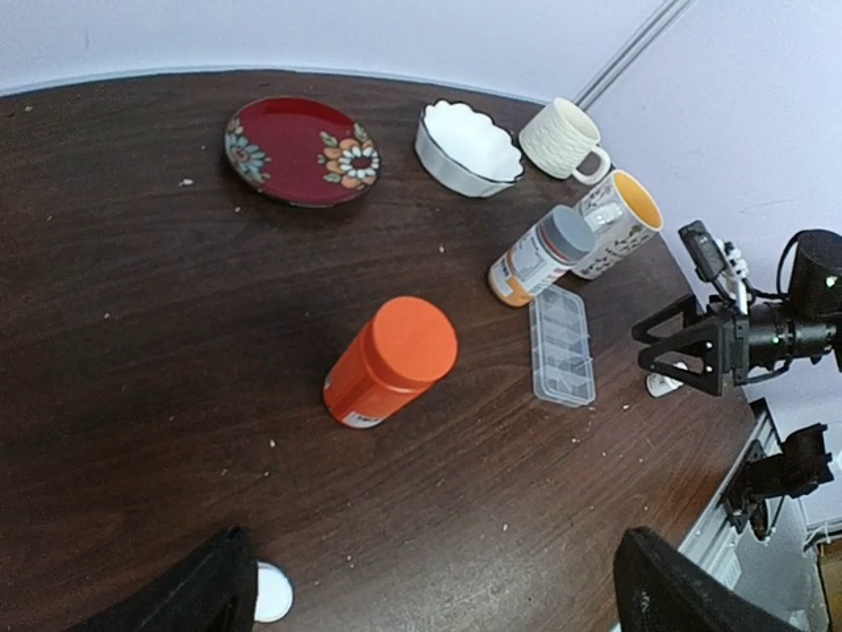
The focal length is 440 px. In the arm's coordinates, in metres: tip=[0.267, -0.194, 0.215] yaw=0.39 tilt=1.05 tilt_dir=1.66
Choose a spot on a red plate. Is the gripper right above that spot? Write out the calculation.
Red plate: at (303, 152)
Going straight down, the gripper lands at: (287, 558)
Gap right in the image: about -0.051 m, after correcting for the viewing angle (in raw pixels, the point is right of the landing spot)
Gap up in the image: about 0.354 m
Image right, in the arm's axes = (cos(yaw), sin(yaw)) = (cos(0.39), sin(0.39)) = (0.925, 0.380)
Image up, in the arm's axes = (-sin(yaw), cos(yaw)) = (-0.380, 0.925)
Move = gap right * image right + gap up * image up = -0.051 * (0.925, 0.380) + 0.354 * (-0.380, 0.925) = (-0.182, 0.308) m
Target = tip + move = (0.267, -0.194) + (-0.182, 0.308) = (0.085, 0.114) m
Length of the move = sqrt((-0.182)^2 + 0.308^2) = 0.358 m
Lined up (within 0.02 m)? 0.358 >= 0.02, so no
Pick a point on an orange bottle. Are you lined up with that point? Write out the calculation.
Orange bottle: at (401, 352)
Going straight down, the gripper lands at: (287, 558)
Gap right in the image: about 0.030 m
Gap up in the image: about 0.109 m
Image right, in the arm's axes = (cos(yaw), sin(yaw)) = (cos(0.39), sin(0.39)) = (0.925, 0.380)
Image up, in the arm's axes = (-sin(yaw), cos(yaw)) = (-0.380, 0.925)
Move = gap right * image right + gap up * image up = 0.030 * (0.925, 0.380) + 0.109 * (-0.380, 0.925) = (-0.014, 0.112) m
Target = tip + move = (0.267, -0.194) + (-0.014, 0.112) = (0.253, -0.082) m
Length of the move = sqrt((-0.014)^2 + 0.112^2) = 0.113 m
Lined up (within 0.02 m)? 0.113 >= 0.02, so no
